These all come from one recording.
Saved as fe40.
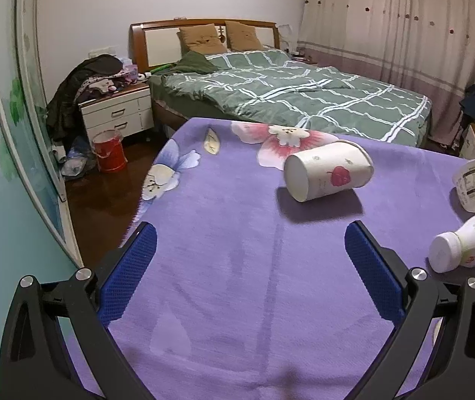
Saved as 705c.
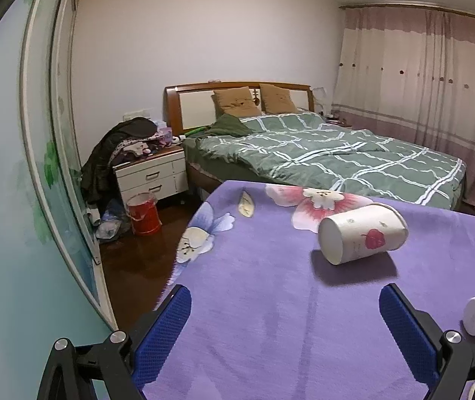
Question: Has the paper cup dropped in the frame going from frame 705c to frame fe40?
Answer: no

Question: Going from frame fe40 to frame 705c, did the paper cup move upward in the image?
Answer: no

